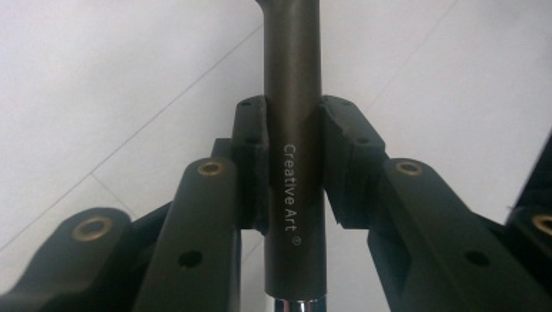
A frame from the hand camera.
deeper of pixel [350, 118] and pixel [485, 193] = pixel [485, 193]
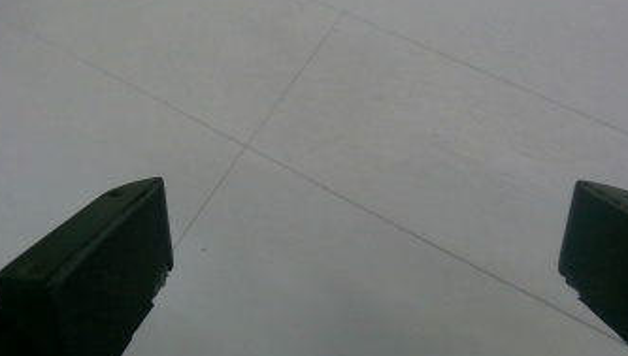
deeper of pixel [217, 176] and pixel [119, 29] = pixel [119, 29]
